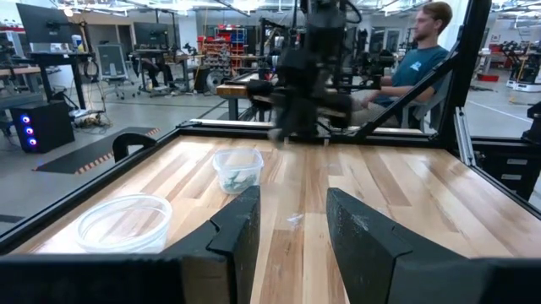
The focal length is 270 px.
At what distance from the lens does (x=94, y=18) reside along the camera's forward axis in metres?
4.16

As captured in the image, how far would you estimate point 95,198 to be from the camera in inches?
18.12

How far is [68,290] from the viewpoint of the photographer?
1.41 inches

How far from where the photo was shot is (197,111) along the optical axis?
155.39 inches

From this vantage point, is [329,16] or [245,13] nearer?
[329,16]

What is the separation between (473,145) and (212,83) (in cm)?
425.9

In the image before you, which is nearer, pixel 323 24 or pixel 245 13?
pixel 323 24

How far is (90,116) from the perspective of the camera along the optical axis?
3.59 meters

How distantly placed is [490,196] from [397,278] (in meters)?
0.58

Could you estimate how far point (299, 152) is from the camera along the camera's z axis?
0.69 m

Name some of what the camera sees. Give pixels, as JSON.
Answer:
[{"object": "seated person", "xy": [420, 62]}]

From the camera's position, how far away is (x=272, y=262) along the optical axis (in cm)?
33.3

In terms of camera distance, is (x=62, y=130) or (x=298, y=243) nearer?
(x=298, y=243)

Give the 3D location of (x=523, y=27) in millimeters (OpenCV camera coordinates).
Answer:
(3601, -1824, 3895)

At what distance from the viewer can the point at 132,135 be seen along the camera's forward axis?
26.14 inches

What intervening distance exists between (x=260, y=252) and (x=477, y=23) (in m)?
0.71

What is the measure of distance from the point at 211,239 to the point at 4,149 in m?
3.95

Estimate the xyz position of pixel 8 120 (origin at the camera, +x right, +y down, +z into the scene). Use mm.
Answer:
(-3023, -391, 3097)
